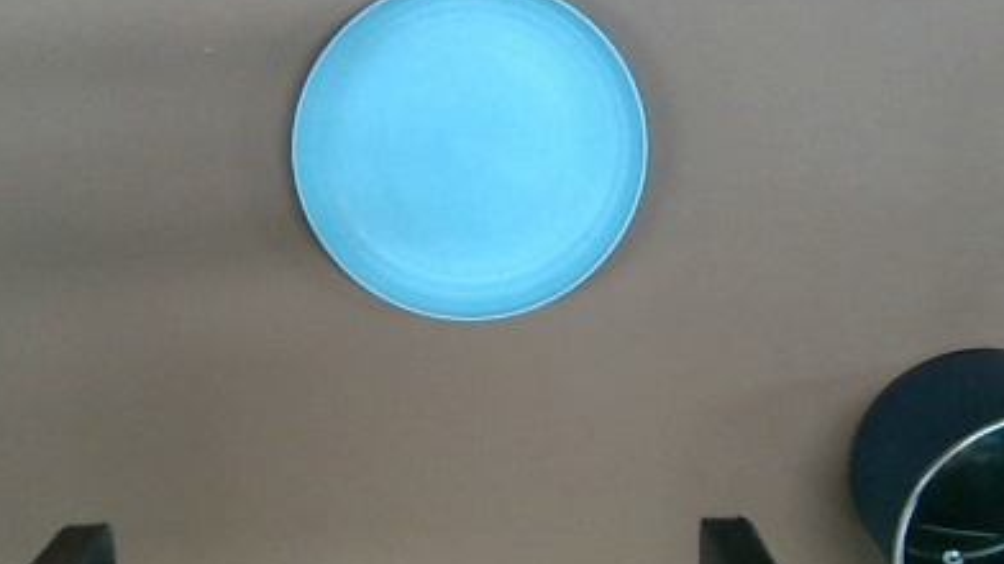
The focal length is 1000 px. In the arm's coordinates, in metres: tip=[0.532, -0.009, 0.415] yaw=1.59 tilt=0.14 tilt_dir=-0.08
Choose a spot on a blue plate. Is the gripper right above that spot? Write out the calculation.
Blue plate: pixel (467, 119)
Spot straight below the gripper: (460, 88)
Error right in the picture ≈ 0.004 m
Error up in the picture ≈ -0.018 m
Picture right, in the arm's axes = (cos(yaw), sin(yaw)) = (cos(1.59), sin(1.59)) = (-0.019, 1.000)
Picture up, in the arm's axes = (-sin(yaw), cos(yaw)) = (-1.000, -0.019)
Move = error right * picture right + error up * picture up = 0.004 * (-0.019, 1.000) + (-0.018) * (-1.000, -0.019) = (0.018, 0.004) m
Target = tip + move = (0.532, -0.009) + (0.018, 0.004) = (0.550, -0.005) m
Distance to move = sqrt(0.018^2 + 0.004^2) = 0.018 m
Lined up (within 0.02 m)? 0.018 < 0.02, so yes
